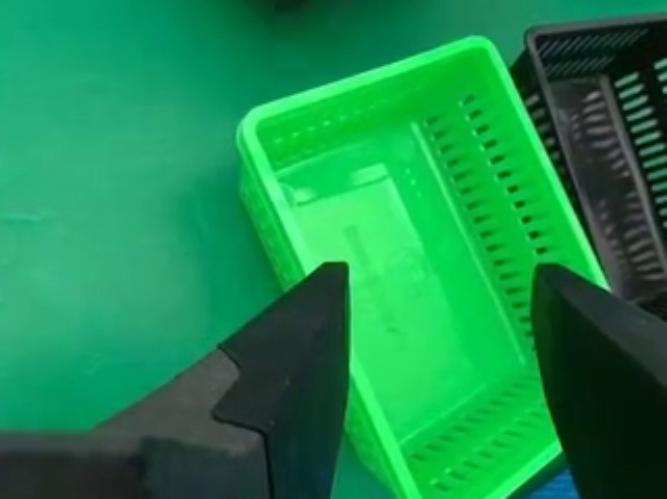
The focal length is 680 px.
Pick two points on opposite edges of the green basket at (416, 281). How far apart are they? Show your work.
True size: about 15.3 cm
Opposite edges: (349, 77), (531, 478)
Size in the image = sqrt((531 - 349)^2 + (478 - 77)^2) = 440 px
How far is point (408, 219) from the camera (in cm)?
30.1
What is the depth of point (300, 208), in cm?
28.0
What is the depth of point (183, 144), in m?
0.27
